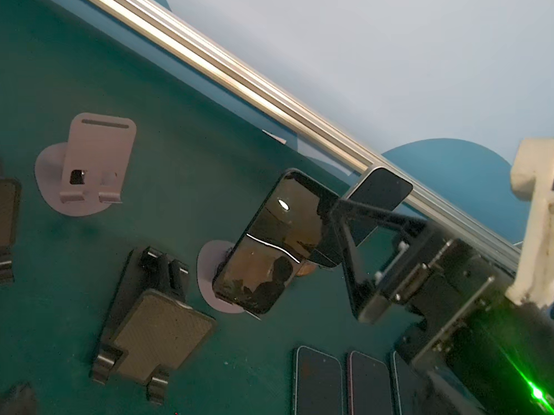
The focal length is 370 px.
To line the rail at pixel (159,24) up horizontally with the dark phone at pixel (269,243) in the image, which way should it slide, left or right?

Right.

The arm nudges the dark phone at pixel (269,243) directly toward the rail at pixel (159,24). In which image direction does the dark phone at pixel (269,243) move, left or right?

Left.

